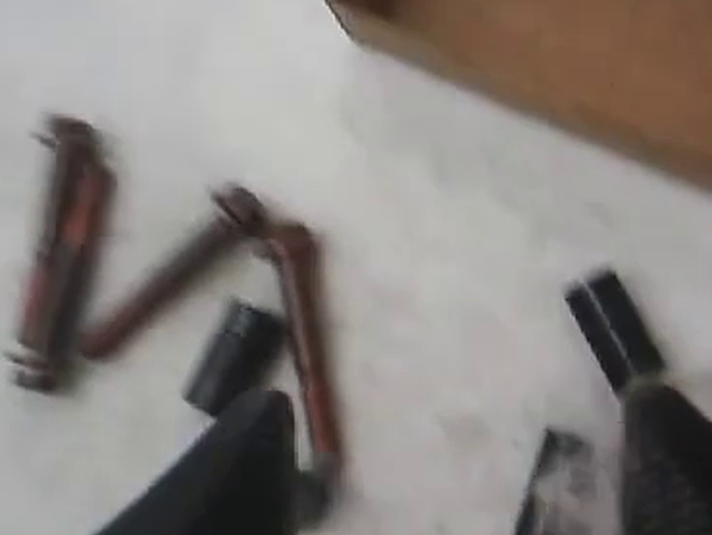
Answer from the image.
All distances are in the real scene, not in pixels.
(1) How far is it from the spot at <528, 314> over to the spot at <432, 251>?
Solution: 3.8 cm
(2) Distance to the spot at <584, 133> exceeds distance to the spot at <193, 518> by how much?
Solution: 20.6 cm
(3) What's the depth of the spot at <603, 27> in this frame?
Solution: 30.5 cm
